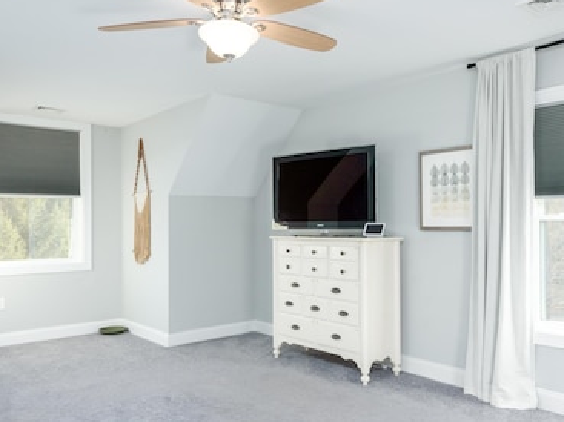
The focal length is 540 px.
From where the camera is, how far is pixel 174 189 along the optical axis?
539cm

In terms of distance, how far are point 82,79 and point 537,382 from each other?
3942mm

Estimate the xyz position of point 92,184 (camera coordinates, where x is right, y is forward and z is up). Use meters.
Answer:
(-2.07, 6.06, 0.28)

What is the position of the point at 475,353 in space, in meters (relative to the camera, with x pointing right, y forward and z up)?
(1.34, 3.64, -0.99)

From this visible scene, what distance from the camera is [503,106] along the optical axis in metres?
3.55

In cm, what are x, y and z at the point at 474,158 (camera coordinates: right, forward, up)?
(135, 374, 36)

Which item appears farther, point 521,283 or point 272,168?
point 272,168

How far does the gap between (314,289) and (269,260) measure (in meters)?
1.38

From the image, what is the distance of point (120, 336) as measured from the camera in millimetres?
5719

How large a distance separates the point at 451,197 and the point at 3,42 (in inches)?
125

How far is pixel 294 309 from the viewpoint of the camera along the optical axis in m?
4.66

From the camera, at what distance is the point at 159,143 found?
5.55 metres

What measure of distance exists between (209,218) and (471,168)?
9.27 ft

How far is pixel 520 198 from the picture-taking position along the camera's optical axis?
344cm

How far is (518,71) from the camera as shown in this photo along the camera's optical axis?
3498 mm

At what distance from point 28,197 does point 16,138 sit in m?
0.60

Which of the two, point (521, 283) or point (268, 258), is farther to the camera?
point (268, 258)

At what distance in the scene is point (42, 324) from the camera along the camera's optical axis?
565cm

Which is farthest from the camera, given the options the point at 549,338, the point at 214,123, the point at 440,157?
the point at 214,123

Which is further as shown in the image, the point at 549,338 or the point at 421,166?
the point at 421,166

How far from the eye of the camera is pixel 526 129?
342cm

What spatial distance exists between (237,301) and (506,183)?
10.7 ft

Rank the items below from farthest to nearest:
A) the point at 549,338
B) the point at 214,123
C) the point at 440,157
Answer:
the point at 214,123, the point at 440,157, the point at 549,338
